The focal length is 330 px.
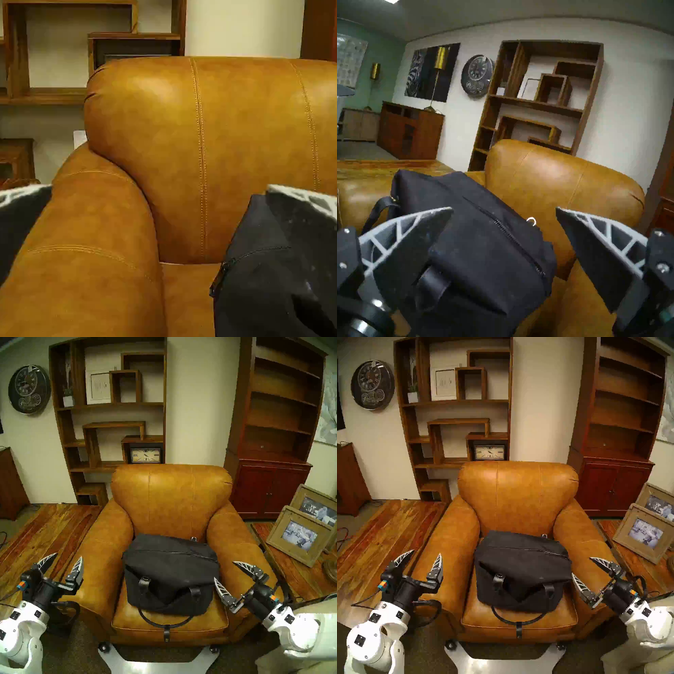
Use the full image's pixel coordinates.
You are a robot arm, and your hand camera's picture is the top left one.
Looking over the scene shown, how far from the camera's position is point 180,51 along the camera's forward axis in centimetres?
150.4

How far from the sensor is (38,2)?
131.8 centimetres

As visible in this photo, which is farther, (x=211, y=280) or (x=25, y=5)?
(x=25, y=5)

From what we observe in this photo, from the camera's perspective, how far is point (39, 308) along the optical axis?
16.35 inches

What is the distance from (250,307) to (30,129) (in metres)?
1.782

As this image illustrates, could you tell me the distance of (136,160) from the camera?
0.807 metres

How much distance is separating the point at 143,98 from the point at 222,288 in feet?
1.760

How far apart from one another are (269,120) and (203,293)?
0.417 metres

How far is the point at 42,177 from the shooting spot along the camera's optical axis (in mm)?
1963

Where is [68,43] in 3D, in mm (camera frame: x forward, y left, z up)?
(1682, 542, 658)

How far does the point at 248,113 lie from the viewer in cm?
79.7

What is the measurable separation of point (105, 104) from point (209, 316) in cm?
51.7

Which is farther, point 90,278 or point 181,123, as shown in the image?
point 181,123

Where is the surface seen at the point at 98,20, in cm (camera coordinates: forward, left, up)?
(164.9, 37.5, 77.6)

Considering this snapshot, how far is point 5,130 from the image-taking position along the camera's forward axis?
1827 mm

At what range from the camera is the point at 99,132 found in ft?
2.764

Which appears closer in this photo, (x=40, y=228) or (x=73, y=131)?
(x=40, y=228)

